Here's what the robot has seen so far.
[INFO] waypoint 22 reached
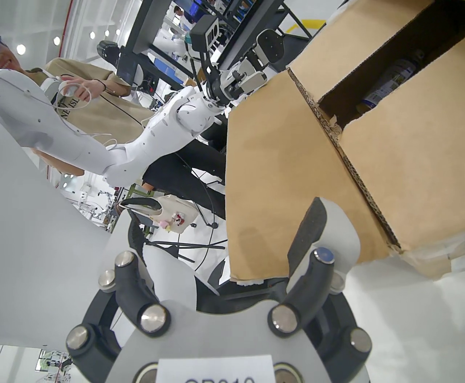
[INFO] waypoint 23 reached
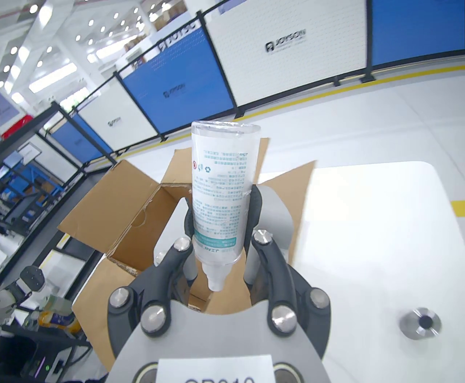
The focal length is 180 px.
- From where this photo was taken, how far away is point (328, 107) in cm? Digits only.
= 173.0
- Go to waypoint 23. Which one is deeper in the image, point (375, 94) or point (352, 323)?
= point (375, 94)
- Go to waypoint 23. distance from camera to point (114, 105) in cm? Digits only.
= 285.8
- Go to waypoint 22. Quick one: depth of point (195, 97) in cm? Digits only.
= 42.0
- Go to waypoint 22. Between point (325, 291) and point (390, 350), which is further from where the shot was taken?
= point (390, 350)
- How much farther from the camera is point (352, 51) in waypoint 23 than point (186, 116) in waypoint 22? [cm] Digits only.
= 121.4
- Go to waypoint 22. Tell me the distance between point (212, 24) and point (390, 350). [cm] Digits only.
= 55.1
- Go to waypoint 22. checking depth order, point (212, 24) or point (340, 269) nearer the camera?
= point (340, 269)
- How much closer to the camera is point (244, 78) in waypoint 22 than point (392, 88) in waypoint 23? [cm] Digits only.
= 115.2
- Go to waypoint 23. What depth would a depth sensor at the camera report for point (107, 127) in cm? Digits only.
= 323.8
